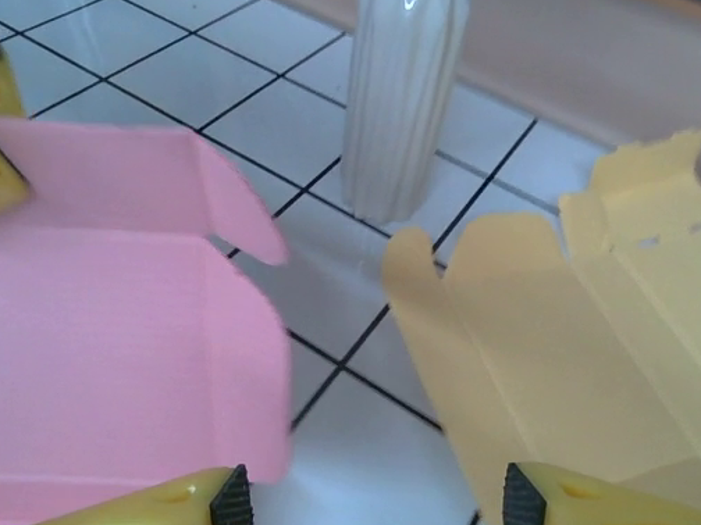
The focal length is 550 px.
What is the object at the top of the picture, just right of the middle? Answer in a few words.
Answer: A white, ridged vase-like object
Please determine how far apart the surface at (x=376, y=436) and the point at pixel (x=100, y=329) are. A rough figure will do.
Answer: Straight line: 147 millimeters.
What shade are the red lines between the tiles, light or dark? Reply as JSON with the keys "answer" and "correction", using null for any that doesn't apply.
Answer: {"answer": "dark", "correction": "The lines between the tiles are black, not red."}
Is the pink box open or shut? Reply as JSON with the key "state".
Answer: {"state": "open"}
Depth reading at the surface at (x=650, y=500)? A rough figure will do.
Answer: The depth is 71 millimeters.
which one is more distant the surface at (x=95, y=188) or the surface at (x=376, y=436)
Answer: The surface at (x=376, y=436).
Which one is less deep in the scene, the point at pixel (x=100, y=329) or the surface at (x=474, y=438)?
Answer: Looks like the point at pixel (x=100, y=329).
